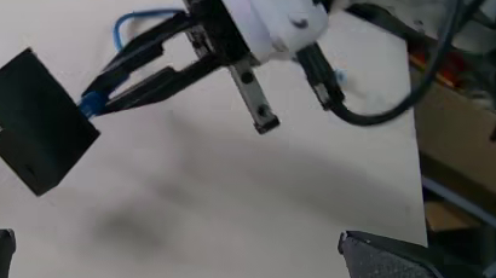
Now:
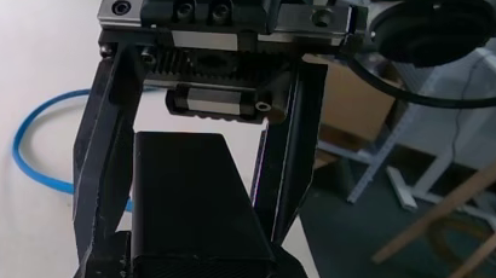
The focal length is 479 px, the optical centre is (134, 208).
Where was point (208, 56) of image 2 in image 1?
moved
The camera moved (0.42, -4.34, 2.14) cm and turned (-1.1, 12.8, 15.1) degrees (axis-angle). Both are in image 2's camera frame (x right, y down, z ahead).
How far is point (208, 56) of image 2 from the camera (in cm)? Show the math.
Match in image 1: it moved, so can't triangulate
Estimated depth ≈ 13.5 cm
